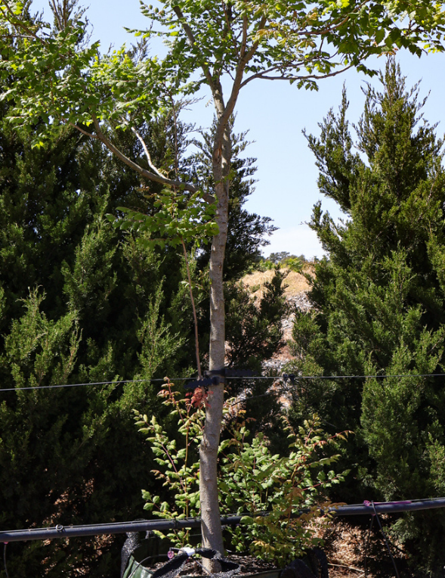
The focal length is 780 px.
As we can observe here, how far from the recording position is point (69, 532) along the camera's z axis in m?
3.96

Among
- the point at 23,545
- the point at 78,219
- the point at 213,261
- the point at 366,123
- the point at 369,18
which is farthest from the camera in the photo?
the point at 366,123

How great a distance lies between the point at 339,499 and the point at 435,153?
9.83 feet

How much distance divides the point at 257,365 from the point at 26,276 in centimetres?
189

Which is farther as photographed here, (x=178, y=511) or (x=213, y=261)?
(x=178, y=511)

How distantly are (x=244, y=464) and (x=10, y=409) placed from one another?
1.65 m

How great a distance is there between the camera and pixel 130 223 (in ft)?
11.4

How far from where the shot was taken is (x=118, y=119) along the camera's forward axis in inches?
151

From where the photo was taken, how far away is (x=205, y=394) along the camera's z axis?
140 inches

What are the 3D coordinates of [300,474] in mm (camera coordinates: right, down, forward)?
(403, 962, 4256)

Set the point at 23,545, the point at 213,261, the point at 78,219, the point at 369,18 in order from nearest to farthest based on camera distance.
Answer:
the point at 369,18 → the point at 213,261 → the point at 23,545 → the point at 78,219

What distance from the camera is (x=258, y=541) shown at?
3.66 m

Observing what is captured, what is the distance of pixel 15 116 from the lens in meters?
3.65

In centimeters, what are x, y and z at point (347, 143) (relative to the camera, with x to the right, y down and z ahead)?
(110, -129, 688)

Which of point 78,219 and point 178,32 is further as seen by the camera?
point 78,219

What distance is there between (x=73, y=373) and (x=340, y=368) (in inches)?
88.0

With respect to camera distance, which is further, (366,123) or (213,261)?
(366,123)

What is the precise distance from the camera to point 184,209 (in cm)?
349

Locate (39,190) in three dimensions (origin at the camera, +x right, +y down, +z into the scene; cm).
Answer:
(-135, -72, 564)

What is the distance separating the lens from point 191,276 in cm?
377

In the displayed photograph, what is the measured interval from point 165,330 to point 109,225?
85 centimetres

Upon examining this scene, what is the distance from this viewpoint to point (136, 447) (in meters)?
5.04

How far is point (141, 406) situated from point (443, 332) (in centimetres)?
245
